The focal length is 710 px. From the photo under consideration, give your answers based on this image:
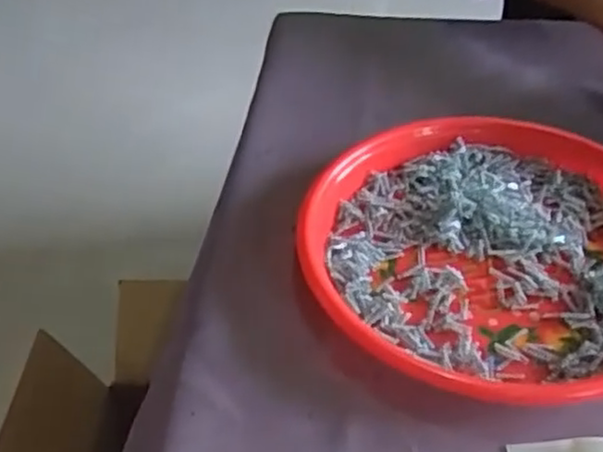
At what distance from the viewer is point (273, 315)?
42.2cm

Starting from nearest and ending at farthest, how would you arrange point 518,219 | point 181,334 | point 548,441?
point 548,441 → point 181,334 → point 518,219

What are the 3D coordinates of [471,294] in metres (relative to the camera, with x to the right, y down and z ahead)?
(0.103, 0.042, 0.430)

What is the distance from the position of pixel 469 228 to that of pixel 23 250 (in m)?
1.064

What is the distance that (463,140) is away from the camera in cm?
52.0

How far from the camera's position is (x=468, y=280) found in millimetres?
437

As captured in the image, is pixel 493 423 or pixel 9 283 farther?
pixel 9 283

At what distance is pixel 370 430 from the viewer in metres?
0.370

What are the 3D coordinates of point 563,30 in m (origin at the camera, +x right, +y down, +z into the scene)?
(0.240, -0.179, 0.656)

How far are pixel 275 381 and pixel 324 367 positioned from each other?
0.095 feet

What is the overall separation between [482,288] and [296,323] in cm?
11.6

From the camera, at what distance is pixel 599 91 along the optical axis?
1.866ft

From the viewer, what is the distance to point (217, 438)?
1.205 ft

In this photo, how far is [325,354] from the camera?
0.405m

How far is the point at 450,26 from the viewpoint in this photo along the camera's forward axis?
2.193ft

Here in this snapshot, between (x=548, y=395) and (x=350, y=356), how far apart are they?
0.353ft

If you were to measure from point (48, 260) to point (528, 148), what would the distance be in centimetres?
102.8

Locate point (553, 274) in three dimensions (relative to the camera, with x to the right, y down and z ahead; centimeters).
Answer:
(15.5, 3.0, 43.7)

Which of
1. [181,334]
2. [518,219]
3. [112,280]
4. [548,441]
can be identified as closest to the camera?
[548,441]

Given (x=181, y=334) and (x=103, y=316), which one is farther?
(x=103, y=316)

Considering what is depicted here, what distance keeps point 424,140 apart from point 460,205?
72 mm

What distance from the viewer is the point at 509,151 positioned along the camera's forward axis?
0.515 m

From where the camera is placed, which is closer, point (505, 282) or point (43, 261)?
point (505, 282)
